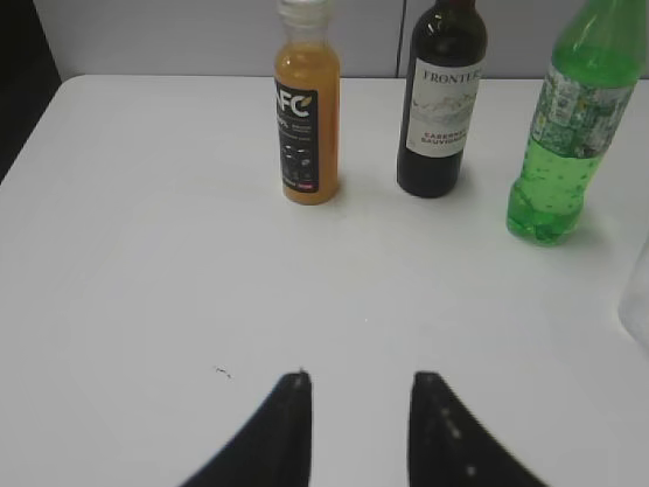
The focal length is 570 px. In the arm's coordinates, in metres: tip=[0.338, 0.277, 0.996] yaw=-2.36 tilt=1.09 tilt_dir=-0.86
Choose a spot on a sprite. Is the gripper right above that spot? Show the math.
Sprite: at (572, 127)
Going straight down, the gripper lands: below the picture
Offset right in the picture ≈ 0.172 m
Offset up in the picture ≈ 0.294 m
Picture right, in the arm's axes = (cos(yaw), sin(yaw)) = (cos(-2.36), sin(-2.36)) = (-0.710, -0.704)
Picture up, in the arm's axes = (-sin(yaw), cos(yaw)) = (0.704, -0.710)
Move = offset right · picture right + offset up · picture up = 0.172 · (-0.710, -0.704) + 0.294 · (0.704, -0.710) = (0.085, -0.330) m
Target = tip + move = (0.338, 0.277) + (0.085, -0.330) = (0.423, -0.053) m
Length of the move = √(0.085² + (-0.330)²) = 0.341 m
Lined up (within 0.02 m)? 0.341 ≥ 0.02, so no
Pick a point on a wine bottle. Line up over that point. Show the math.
Wine bottle: at (442, 110)
Going straight down, the gripper lands: below the picture
Offset right in the picture ≈ 0.093 m
Offset up in the picture ≈ 0.353 m
Picture right, in the arm's axes = (cos(yaw), sin(yaw)) = (cos(-2.36), sin(-2.36)) = (-0.710, -0.704)
Picture up, in the arm's axes = (-sin(yaw), cos(yaw)) = (0.704, -0.710)
Move = offset right · picture right + offset up · picture up = 0.093 · (-0.710, -0.704) + 0.353 · (0.704, -0.710) = (0.182, -0.316) m
Target = tip + move = (0.338, 0.277) + (0.182, -0.316) = (0.520, -0.039) m
Length of the move = √(0.182² + (-0.316)²) = 0.365 m
Already lined up (within 0.02 m)? 0.365 ≥ 0.02, so no
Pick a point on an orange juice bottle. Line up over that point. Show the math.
Orange juice bottle: at (305, 123)
Going straight down, the gripper lands: below the picture
Offset right in the picture ≈ -0.019 m
Offset up in the picture ≈ 0.344 m
Picture right, in the arm's axes = (cos(yaw), sin(yaw)) = (cos(-2.36), sin(-2.36)) = (-0.710, -0.704)
Picture up, in the arm's axes = (-sin(yaw), cos(yaw)) = (0.704, -0.710)
Move = offset right · picture right + offset up · picture up = -0.019 · (-0.710, -0.704) + 0.344 · (0.704, -0.710) = (0.256, -0.231) m
Target = tip + move = (0.338, 0.277) + (0.256, -0.231) = (0.594, 0.046) m
Length of the move = √(0.256² + (-0.231)²) = 0.345 m
Already lined up (within 0.02 m)? 0.345 ≥ 0.02, so no
